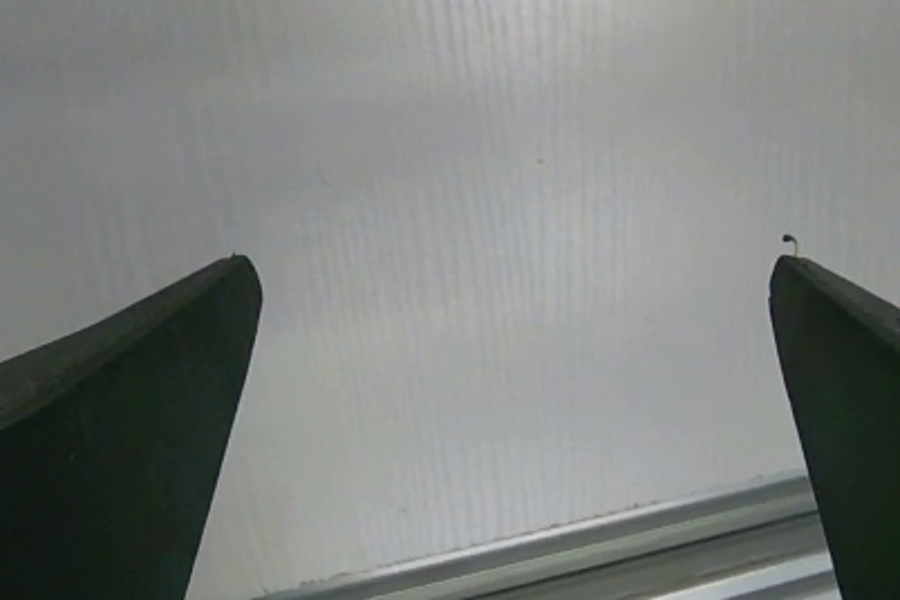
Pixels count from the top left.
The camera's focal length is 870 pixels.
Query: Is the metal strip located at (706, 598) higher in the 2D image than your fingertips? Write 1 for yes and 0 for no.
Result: 0
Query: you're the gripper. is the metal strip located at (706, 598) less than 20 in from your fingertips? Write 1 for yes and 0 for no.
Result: 1
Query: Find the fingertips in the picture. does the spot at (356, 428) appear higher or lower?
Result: lower
